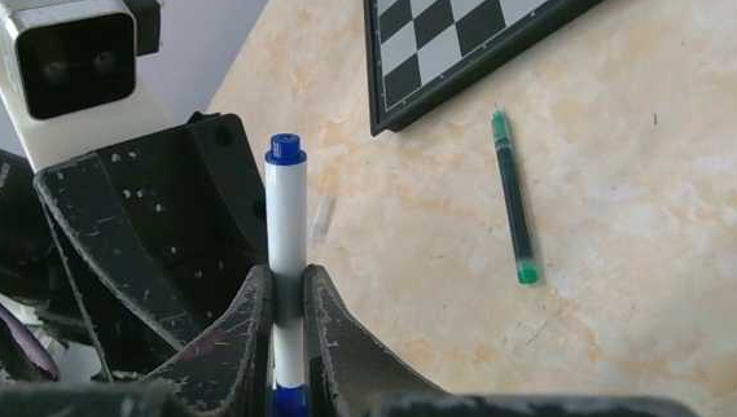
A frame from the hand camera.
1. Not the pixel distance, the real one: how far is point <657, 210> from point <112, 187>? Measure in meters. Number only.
0.244
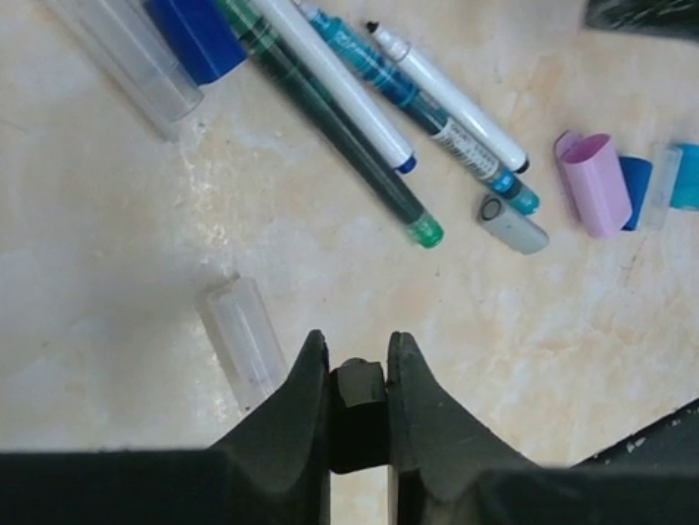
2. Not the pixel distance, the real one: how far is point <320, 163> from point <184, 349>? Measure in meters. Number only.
0.067
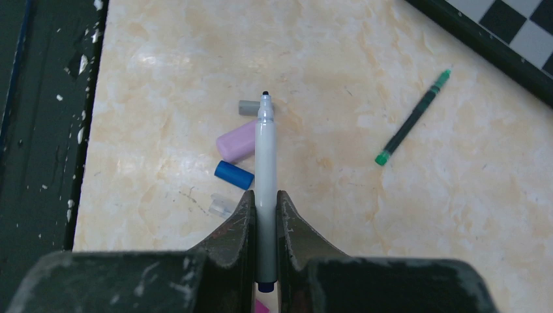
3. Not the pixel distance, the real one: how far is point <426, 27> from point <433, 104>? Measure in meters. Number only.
0.081
